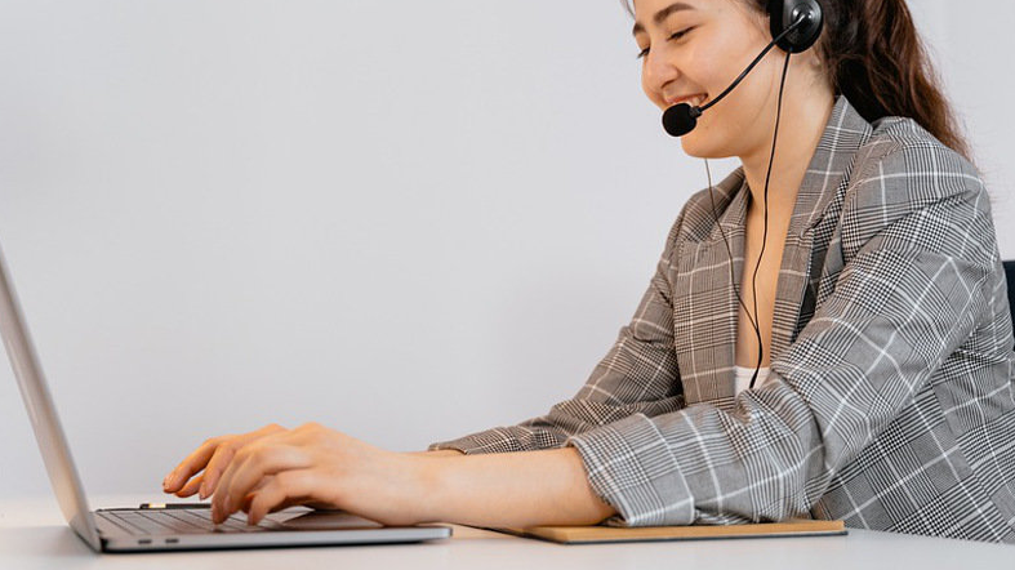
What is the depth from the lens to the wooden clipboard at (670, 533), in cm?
72.6
